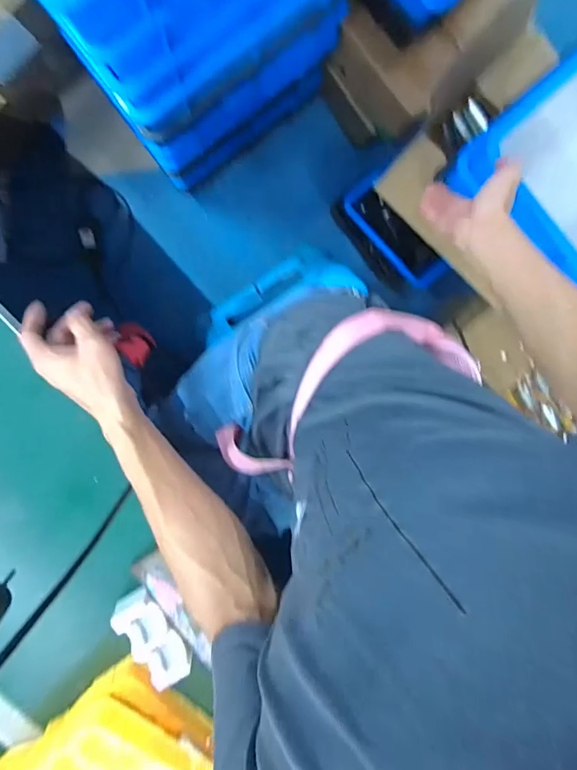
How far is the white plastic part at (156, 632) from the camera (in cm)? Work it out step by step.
Opposite edges: (121, 599), (182, 680)
True size ~ 10.7 cm
Size in pixels = sqrt((182 - 121)**2 + (680 - 599)**2) = 101 px
Focal length ~ 430 px
Depth = focal length * true size / size in pixels = 430 * 10.7 / 101 = 45.6 cm
